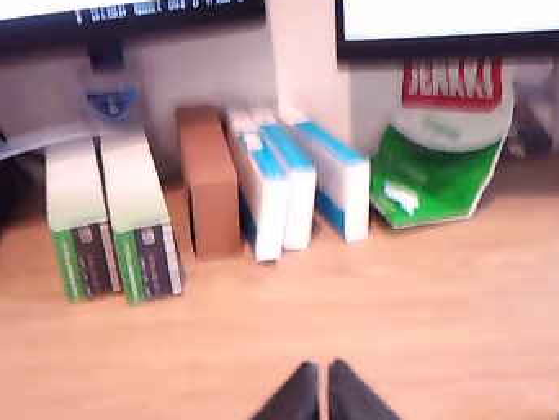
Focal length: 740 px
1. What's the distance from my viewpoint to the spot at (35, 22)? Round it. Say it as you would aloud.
Forty-three centimetres
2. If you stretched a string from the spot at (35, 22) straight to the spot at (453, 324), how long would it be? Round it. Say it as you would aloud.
Twenty-nine centimetres
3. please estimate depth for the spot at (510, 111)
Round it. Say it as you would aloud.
Forty-eight centimetres
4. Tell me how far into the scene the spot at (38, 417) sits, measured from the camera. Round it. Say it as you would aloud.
Thirty-four centimetres
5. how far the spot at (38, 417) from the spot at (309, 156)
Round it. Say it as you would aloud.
Twenty-five centimetres
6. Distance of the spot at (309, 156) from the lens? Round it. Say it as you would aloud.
Fifty centimetres
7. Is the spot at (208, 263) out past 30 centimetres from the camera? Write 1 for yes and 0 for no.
1
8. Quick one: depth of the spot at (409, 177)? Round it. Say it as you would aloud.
Fifty-five centimetres
